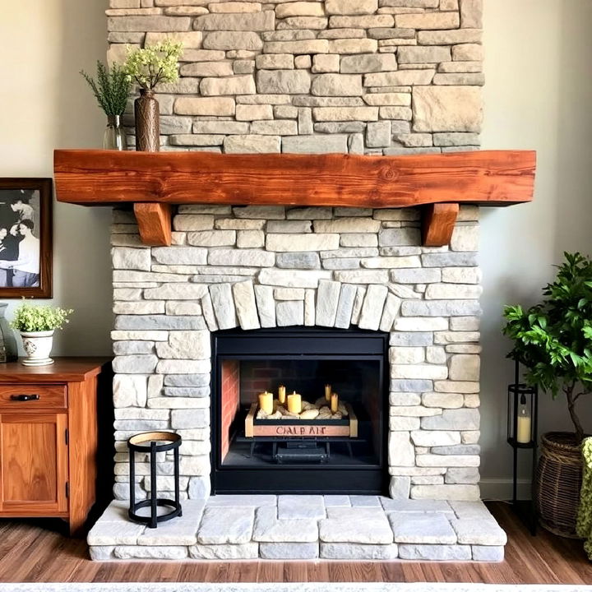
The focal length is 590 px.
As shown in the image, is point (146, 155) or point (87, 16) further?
point (87, 16)

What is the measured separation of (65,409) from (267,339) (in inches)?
37.1

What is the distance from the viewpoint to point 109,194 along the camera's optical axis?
2469mm

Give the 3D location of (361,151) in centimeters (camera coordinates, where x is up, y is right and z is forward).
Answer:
(66, 30, 270)

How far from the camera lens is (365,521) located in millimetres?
2518

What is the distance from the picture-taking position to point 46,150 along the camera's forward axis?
9.87 feet

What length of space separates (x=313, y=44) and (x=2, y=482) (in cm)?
238

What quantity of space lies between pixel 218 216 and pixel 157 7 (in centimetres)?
98

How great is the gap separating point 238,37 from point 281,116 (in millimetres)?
407

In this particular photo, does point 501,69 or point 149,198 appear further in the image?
point 501,69

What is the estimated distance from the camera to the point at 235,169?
8.09 feet

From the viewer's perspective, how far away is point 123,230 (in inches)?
108

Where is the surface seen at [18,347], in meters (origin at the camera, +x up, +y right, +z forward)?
(-0.27, -1.45, 3.10)

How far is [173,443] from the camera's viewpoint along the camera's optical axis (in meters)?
2.54

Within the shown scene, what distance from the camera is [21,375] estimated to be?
8.41ft

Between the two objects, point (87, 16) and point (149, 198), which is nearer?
point (149, 198)

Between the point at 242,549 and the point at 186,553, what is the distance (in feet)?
0.75

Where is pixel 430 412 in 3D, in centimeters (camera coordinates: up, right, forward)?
(-54, 63, 277)

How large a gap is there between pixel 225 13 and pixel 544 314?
1.97 m

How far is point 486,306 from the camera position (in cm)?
299

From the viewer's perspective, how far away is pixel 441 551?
7.89 feet
